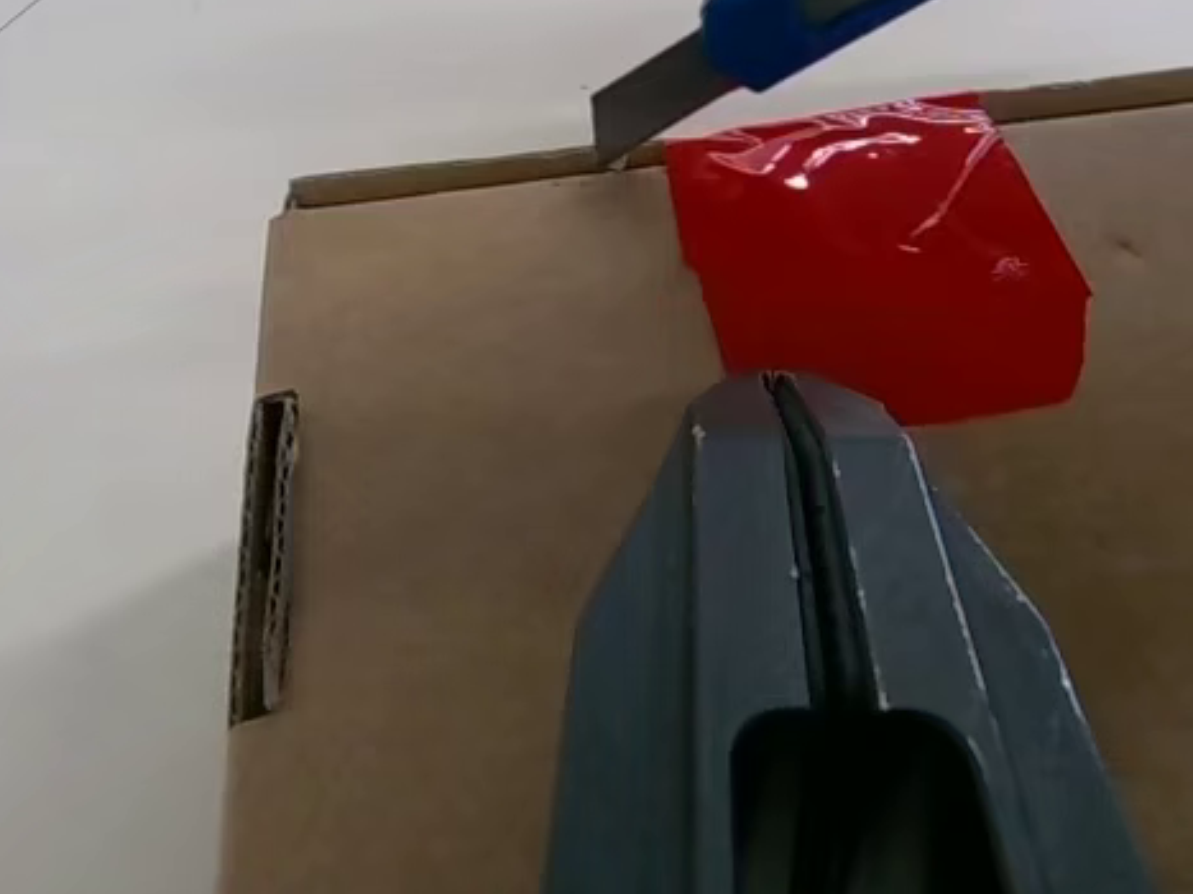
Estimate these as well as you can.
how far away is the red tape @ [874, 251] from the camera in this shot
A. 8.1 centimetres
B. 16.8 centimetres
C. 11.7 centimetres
C
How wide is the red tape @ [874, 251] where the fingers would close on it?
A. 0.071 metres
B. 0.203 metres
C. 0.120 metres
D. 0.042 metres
D
